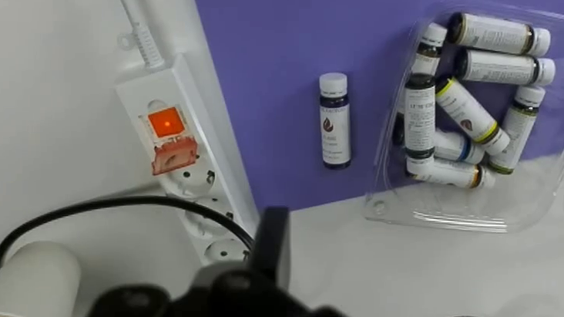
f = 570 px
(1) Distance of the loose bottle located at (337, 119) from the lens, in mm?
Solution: Maybe 449 mm.
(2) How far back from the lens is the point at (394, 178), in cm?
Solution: Roughly 49.8 cm from the viewpoint.
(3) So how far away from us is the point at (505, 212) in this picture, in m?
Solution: I'd estimate 0.519 m.
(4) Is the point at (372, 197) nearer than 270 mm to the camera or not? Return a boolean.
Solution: False
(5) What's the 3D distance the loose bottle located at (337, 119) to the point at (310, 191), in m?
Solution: 0.084 m
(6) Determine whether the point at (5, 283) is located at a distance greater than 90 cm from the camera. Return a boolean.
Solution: False
